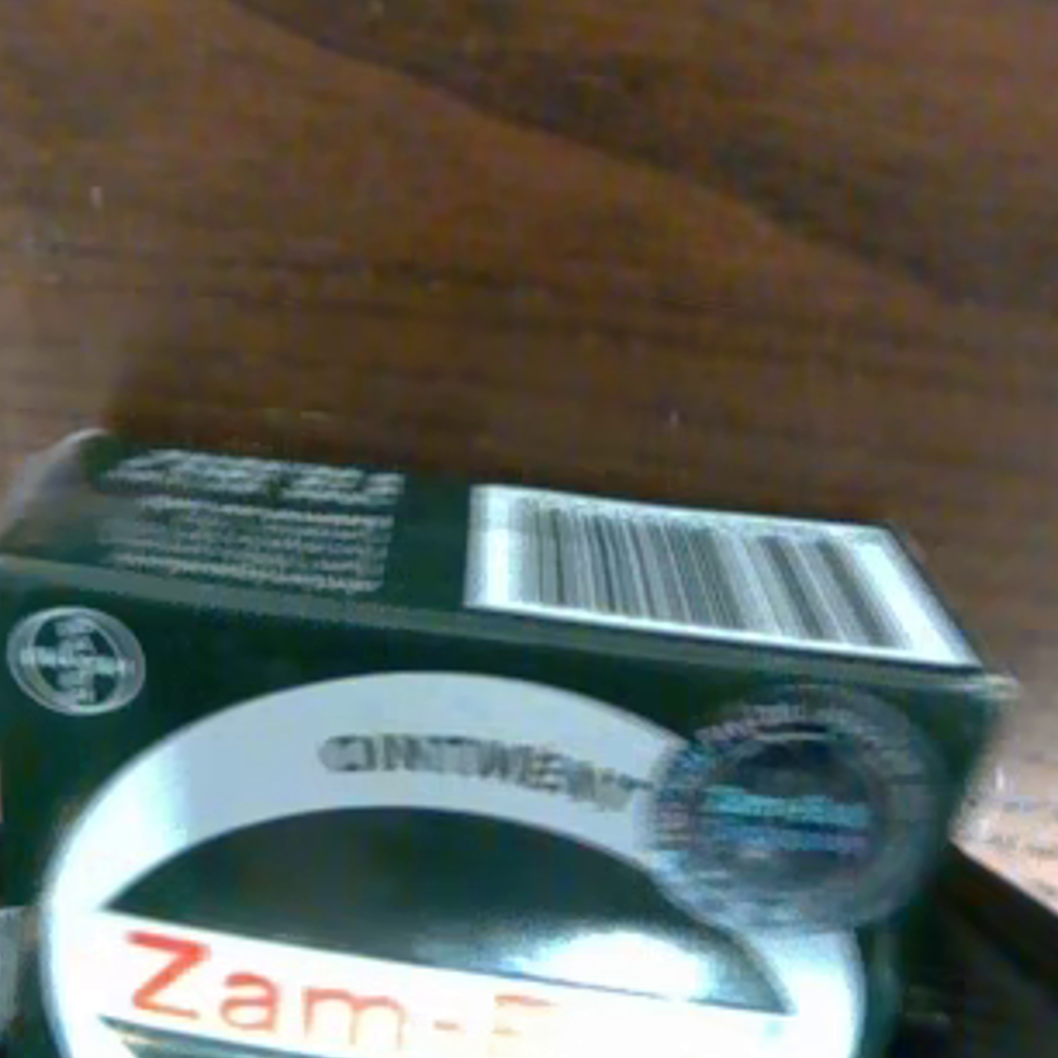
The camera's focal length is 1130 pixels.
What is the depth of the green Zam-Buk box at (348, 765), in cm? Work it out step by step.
True size ≈ 6.1 cm
Edge pixels: (1, 765), (973, 765)
Size in the image = 973 - 1 = 972 px
Depth = focal length × true size / size in the image = 1130 × 6.1 / 972 = 7.1 cm
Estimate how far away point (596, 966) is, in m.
0.07
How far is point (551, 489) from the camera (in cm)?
8.9
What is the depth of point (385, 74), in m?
0.08
